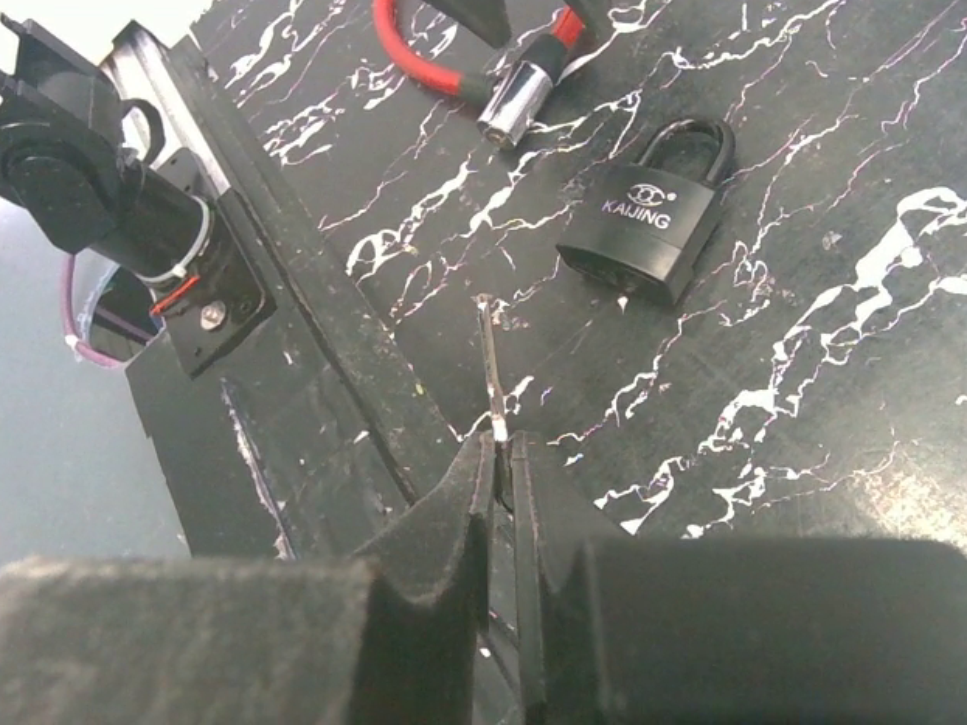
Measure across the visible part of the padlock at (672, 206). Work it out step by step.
Real size ≈ 5.5 cm
Edge pixels: (603, 175), (714, 226)
Size in pixels = √((714 - 603)² + (226 - 175)²) = 122 px
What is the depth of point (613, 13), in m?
0.367
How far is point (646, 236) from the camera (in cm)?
27.2
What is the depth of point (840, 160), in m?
0.279
